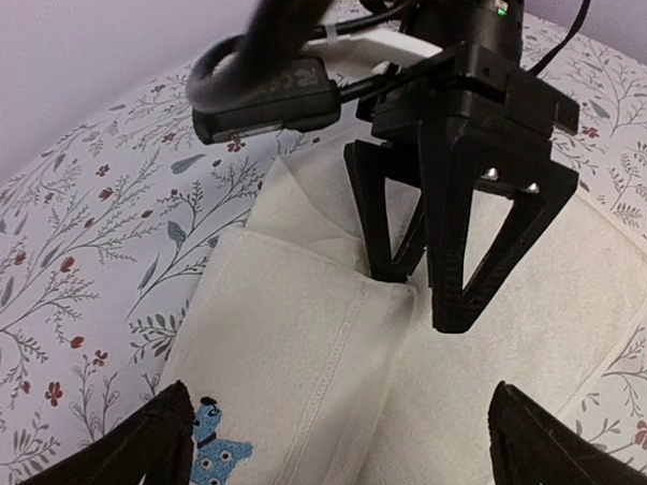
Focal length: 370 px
Relative to the gripper, how far over to the left or right is the towel @ (401, 417)? (in centimetres)
2.8cm to the right
What's the remaining forward stroke to the towel @ (401, 417)? (in centimetres)
3.7cm
